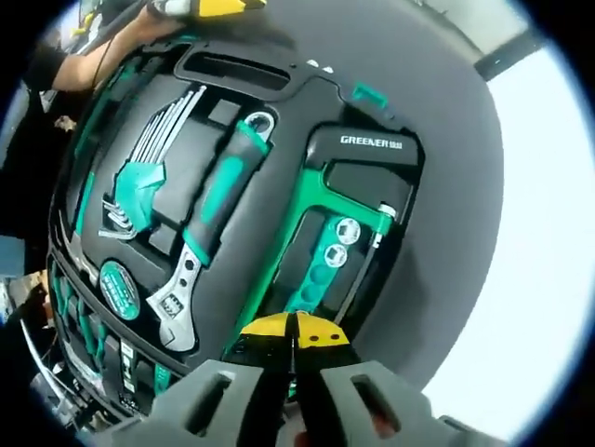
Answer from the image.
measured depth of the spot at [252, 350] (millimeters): 68
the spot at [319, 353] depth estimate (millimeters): 68
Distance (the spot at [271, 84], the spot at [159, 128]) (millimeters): 94
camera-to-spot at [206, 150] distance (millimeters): 118
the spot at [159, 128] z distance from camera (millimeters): 114
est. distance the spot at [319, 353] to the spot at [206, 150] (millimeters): 135
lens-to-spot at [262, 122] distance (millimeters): 123
